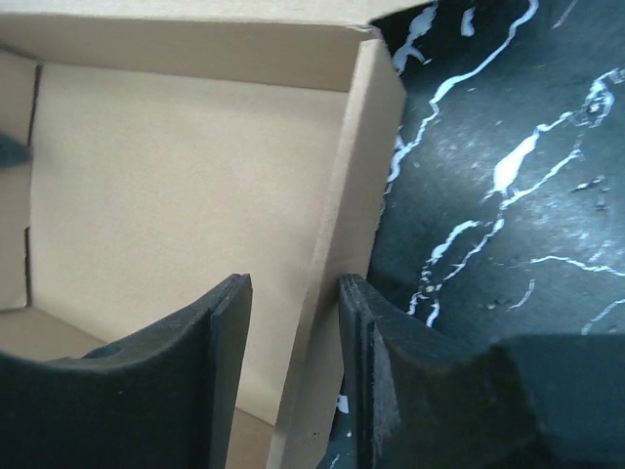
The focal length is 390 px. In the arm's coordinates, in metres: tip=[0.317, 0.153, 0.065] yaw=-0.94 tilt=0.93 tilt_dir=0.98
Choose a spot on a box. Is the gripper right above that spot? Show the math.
Box: at (211, 141)
Going straight down, the gripper lands at: (334, 269)
Offset right in the picture ≈ -0.071 m
Offset up in the picture ≈ 0.069 m
Picture right, in the arm's axes = (cos(yaw), sin(yaw)) = (cos(-0.94), sin(-0.94)) = (0.590, -0.808)
Picture up, in the arm's axes = (-sin(yaw), cos(yaw)) = (0.808, 0.590)
Move = offset right × picture right + offset up × picture up = -0.071 × (0.590, -0.808) + 0.069 × (0.808, 0.590) = (0.014, 0.098) m
Goal = tip + move = (0.317, 0.153) + (0.014, 0.098) = (0.331, 0.251) m
Length of the move = √(0.014² + 0.098²) = 0.099 m
Lined up (within 0.02 m)? 0.099 ≥ 0.02, so no
